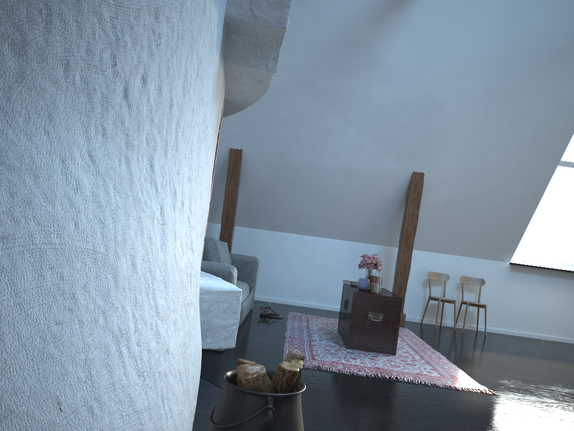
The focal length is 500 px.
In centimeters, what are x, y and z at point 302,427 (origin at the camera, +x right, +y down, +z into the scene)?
(6, 79, 185)

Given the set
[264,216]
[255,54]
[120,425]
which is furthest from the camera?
[264,216]

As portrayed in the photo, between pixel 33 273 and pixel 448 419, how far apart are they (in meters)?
2.57

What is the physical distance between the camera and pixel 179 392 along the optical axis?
103 centimetres

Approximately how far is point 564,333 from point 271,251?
13.3ft

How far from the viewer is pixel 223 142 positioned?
5990 millimetres

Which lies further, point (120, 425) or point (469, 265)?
point (469, 265)

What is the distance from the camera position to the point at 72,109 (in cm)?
84

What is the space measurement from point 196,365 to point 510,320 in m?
6.30

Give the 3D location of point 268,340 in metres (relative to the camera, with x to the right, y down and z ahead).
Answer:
(-0.15, 1.04, 4.13)

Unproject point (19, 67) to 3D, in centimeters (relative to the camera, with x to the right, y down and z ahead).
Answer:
(-41, -23, 76)

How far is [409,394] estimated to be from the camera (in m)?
3.07

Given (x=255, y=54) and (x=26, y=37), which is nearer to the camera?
(x=26, y=37)

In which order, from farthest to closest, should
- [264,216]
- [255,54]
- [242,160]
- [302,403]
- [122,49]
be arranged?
[264,216] > [242,160] > [302,403] > [255,54] > [122,49]

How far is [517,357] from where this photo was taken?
496cm

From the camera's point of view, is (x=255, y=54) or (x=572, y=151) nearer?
(x=255, y=54)

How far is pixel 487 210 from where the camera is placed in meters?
6.19

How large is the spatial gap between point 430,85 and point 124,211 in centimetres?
495

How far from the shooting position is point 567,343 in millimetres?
6547

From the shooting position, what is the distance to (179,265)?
115cm

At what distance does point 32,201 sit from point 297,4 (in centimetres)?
473

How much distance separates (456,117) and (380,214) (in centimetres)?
155

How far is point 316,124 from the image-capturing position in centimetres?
571
